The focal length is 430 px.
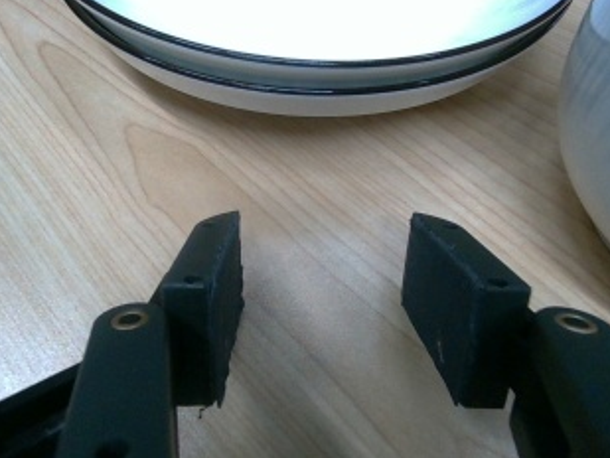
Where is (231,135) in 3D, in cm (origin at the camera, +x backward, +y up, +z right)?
(-13.8, 3.0, -2.4)

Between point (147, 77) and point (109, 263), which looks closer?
point (109, 263)

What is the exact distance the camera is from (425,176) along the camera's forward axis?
13.3cm

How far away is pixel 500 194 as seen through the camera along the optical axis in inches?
5.17

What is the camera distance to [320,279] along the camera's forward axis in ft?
0.373

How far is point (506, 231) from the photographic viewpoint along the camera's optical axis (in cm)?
12.5

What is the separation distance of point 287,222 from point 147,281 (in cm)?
4.1

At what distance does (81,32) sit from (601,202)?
0.587 ft

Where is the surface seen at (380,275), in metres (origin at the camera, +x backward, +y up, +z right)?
(-0.115, -0.012, 0.020)

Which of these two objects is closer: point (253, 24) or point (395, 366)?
point (395, 366)

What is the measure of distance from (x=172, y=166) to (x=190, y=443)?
7.8cm

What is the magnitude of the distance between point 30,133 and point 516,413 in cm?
15.1

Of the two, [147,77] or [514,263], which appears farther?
[147,77]

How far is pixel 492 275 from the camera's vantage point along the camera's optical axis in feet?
0.232

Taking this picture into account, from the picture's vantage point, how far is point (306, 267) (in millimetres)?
115

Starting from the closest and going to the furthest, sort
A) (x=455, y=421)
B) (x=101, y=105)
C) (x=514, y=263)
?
1. (x=455, y=421)
2. (x=514, y=263)
3. (x=101, y=105)

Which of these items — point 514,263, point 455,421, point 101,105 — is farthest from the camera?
point 101,105

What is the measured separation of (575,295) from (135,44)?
5.15 inches

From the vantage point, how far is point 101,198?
123 millimetres

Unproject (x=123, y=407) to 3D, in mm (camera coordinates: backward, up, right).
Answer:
(-49, -21, -21)

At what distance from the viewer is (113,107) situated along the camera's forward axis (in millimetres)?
142

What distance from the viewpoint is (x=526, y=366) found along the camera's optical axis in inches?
2.70
